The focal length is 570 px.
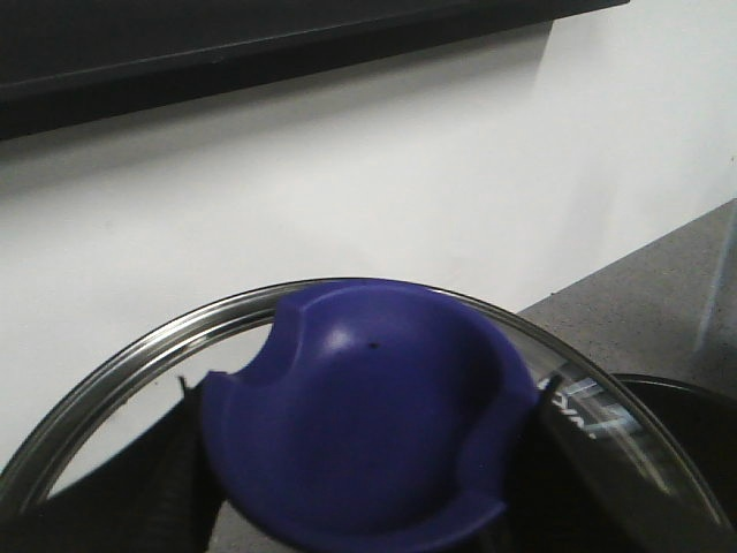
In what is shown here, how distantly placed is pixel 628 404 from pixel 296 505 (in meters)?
0.137

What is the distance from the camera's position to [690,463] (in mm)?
176

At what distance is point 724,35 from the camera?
0.606 metres

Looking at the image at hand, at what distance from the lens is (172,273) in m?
0.364

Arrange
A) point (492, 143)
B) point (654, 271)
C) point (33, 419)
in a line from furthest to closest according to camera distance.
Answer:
point (654, 271) → point (492, 143) → point (33, 419)

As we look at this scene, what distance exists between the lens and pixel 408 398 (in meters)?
0.110

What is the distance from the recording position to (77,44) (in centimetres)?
23.1

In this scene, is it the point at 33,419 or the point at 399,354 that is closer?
the point at 399,354

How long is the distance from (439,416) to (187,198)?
28.0cm

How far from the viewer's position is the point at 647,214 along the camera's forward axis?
0.668 metres

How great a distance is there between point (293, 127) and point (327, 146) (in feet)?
0.101

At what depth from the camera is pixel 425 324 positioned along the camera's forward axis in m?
0.118

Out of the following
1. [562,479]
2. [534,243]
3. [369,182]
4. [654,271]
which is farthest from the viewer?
[654,271]

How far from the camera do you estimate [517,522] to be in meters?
0.096

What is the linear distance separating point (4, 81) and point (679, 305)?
0.601 m

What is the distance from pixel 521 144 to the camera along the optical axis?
49.7cm

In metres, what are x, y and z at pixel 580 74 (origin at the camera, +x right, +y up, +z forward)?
(0.187, 0.158, 0.504)

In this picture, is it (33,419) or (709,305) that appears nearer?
(33,419)

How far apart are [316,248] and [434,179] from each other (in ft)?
0.374

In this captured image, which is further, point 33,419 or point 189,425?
point 33,419

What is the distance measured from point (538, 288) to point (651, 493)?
55.0cm

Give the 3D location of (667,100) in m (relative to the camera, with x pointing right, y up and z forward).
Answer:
(0.309, 0.158, 0.594)

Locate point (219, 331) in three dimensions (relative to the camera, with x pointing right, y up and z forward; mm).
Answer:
(-50, -26, 191)
